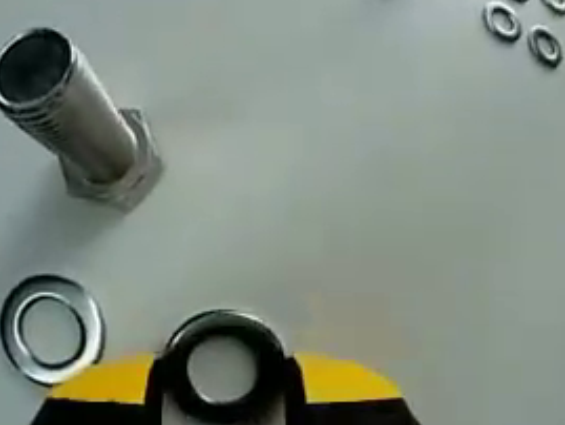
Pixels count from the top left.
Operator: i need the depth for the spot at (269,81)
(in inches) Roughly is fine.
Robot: 6 in
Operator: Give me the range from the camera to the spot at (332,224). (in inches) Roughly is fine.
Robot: 6 in
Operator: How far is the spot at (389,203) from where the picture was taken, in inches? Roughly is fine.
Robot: 6 in
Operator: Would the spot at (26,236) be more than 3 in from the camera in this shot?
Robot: Yes
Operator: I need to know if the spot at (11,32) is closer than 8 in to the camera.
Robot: Yes
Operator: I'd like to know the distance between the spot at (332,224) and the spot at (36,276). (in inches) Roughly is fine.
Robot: 4 in
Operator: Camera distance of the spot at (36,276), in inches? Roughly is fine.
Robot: 5 in
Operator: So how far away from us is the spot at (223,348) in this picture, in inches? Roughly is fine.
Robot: 5 in
